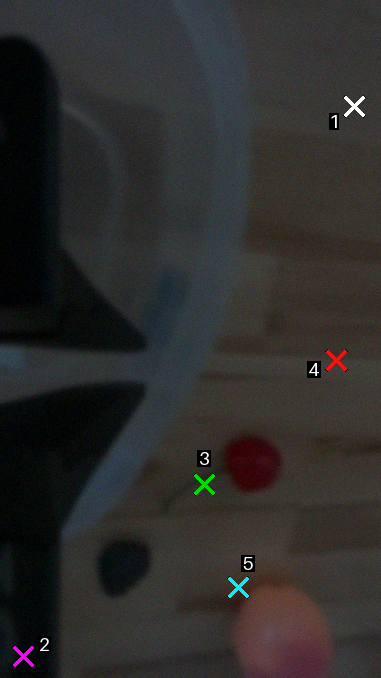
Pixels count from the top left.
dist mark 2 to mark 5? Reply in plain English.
About 21.5 cm, straight-line.

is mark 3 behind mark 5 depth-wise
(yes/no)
No

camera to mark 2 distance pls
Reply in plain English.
Approximately 3.7 cm.

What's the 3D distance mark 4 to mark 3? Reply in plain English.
Around 8.9 cm.

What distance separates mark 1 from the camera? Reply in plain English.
About 12.0 cm.

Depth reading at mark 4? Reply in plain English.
15.9 cm, roughly.

